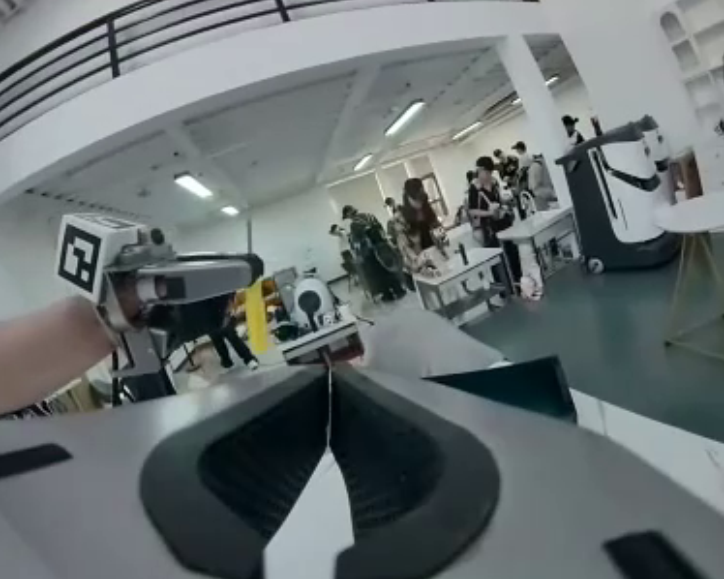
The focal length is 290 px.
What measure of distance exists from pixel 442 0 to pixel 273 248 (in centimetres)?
453.1

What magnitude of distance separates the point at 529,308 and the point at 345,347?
1.52 metres

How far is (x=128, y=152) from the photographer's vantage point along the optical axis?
2.10 m

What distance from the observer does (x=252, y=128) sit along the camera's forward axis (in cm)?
277.1

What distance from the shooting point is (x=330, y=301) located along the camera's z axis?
2.19m

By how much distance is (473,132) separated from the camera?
551.3 centimetres

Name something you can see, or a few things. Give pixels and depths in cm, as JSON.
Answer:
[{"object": "box", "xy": [508, 388], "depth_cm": 48.9}]

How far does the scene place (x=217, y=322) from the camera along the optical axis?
0.878 feet

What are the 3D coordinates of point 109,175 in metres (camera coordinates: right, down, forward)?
(-2.760, -1.114, 2.343)

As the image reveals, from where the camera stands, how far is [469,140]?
18.268 feet

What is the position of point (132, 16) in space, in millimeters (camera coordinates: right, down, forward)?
(-1953, -2215, 1331)

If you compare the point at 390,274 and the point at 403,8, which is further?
the point at 390,274

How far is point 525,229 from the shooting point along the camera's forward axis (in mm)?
2601

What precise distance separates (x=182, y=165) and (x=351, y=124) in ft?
7.99

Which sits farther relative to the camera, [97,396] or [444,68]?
[444,68]

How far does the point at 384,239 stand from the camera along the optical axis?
4185 millimetres

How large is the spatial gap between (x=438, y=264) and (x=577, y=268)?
135.1cm

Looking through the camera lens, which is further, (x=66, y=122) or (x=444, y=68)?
(x=444, y=68)
